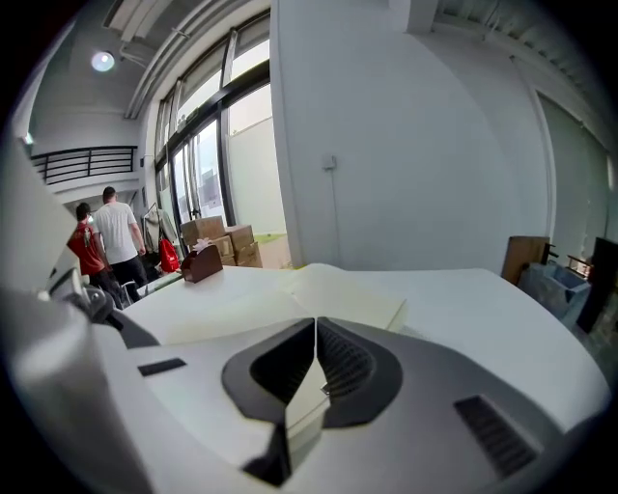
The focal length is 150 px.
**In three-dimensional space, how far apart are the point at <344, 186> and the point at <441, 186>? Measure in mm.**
around 615 mm

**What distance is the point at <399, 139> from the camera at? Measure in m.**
around 0.691 m

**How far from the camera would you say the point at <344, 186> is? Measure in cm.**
around 88.9 cm

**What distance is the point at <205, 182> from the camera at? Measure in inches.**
around 67.2 in

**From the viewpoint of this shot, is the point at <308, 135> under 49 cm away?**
nope

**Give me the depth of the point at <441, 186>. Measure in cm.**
around 67.9 cm

